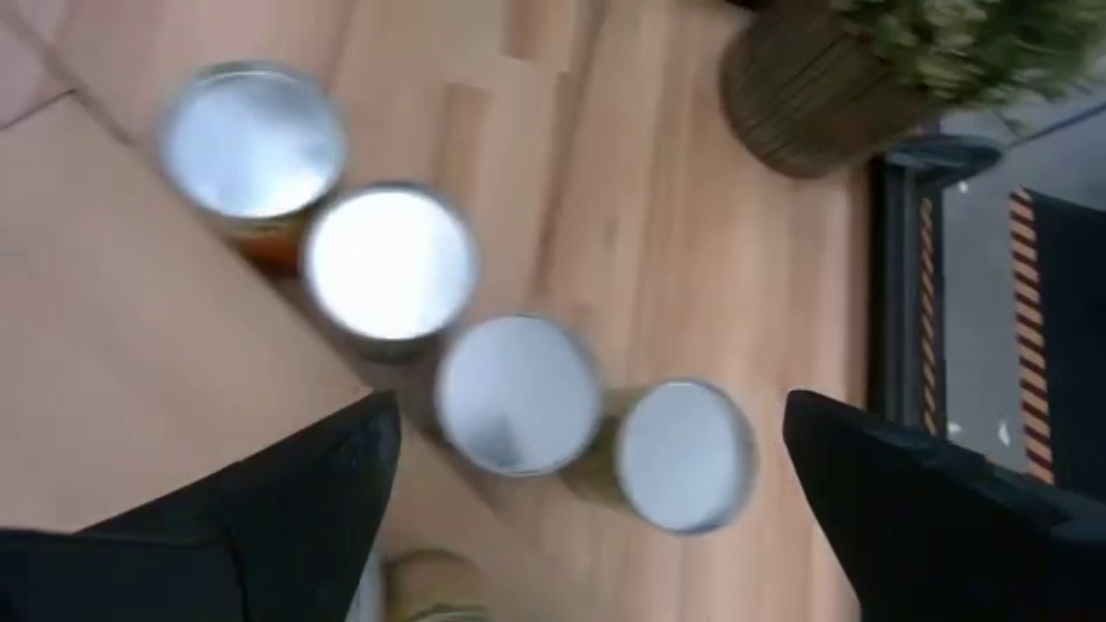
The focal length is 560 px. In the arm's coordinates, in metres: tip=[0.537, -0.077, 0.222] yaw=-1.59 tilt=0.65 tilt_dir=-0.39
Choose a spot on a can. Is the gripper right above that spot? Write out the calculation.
Can: at (251, 145)
Spot straight below the gripper: (492, 430)
Offset right in the picture ≈ -0.104 m
Offset up in the picture ≈ 0.115 m
Picture right, in the arm's axes = (cos(yaw), sin(yaw)) = (cos(-1.59), sin(-1.59)) = (-0.019, -1.000)
Picture up, in the arm's axes = (-sin(yaw), cos(yaw)) = (1.000, -0.019)
Move = offset right · picture right + offset up · picture up = -0.104 · (-0.019, -1.000) + 0.115 · (1.000, -0.019) = (0.117, 0.102) m
New position = tip + move = (0.537, -0.077) + (0.117, 0.102) = (0.654, 0.025) m
Distance to move = √(0.117² + 0.102²) = 0.155 m
Lined up (within 0.02 m)? 0.155 ≥ 0.02, so no
